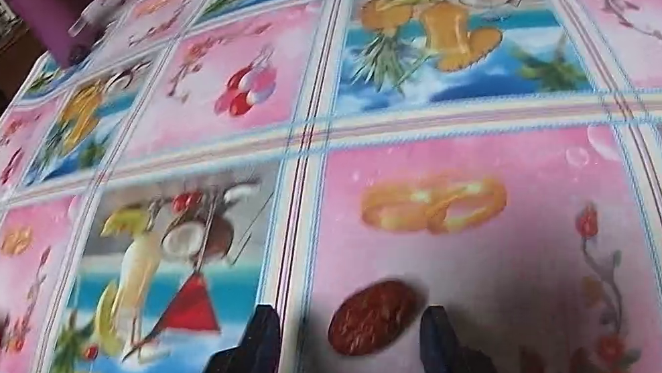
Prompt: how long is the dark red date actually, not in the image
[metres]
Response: 0.033

